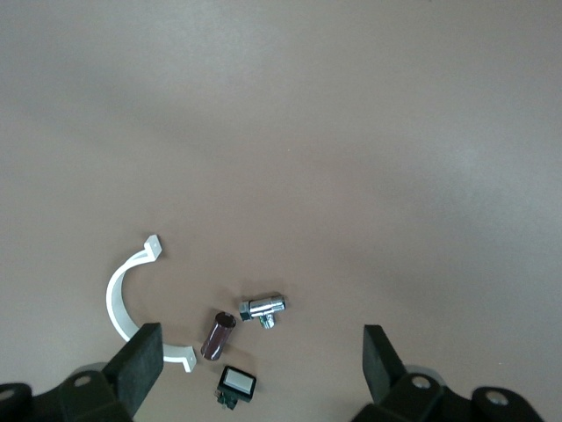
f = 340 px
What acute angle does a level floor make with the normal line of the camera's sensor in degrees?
Around 72°
